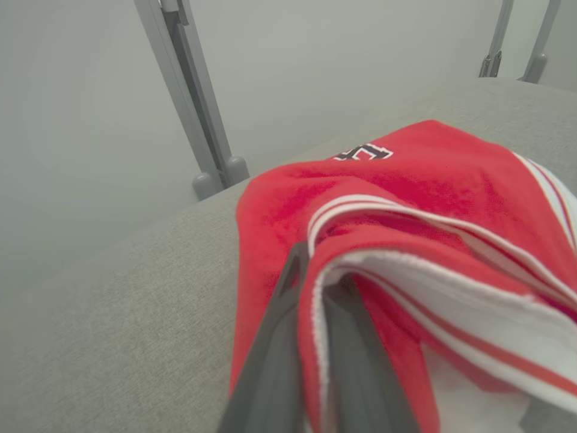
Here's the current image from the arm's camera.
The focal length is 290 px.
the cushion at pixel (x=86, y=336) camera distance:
175 mm
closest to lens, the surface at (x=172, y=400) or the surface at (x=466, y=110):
the surface at (x=172, y=400)
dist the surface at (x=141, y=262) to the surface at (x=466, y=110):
450 mm
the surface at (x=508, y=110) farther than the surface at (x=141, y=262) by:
174 mm
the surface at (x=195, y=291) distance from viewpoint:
191 mm
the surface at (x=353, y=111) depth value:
708 mm
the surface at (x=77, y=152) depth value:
428 mm
